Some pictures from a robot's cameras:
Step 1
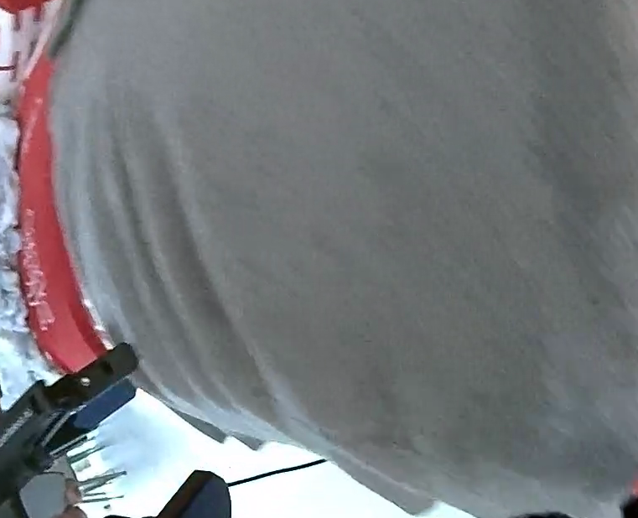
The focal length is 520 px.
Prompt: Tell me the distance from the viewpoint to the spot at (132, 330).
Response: 246 mm

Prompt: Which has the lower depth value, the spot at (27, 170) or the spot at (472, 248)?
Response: The spot at (472, 248)

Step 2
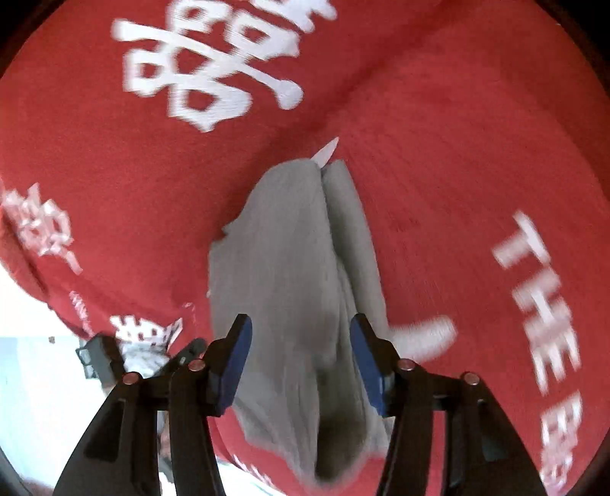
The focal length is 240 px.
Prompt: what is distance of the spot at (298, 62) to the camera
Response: 140 mm

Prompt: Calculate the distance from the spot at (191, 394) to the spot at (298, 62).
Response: 222 mm

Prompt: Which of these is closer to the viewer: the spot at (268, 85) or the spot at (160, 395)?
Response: The spot at (160, 395)

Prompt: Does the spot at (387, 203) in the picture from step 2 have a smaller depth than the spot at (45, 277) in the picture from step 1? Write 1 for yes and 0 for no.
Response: 1

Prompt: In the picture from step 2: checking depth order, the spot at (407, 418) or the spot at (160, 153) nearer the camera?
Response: The spot at (407, 418)

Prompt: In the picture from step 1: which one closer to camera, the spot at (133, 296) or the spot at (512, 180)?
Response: The spot at (512, 180)

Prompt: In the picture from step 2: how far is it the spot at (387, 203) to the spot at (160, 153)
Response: 208 mm

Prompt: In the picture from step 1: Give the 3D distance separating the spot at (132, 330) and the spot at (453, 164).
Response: 193 mm

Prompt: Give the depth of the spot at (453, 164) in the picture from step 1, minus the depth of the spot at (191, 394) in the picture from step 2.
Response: 45 mm

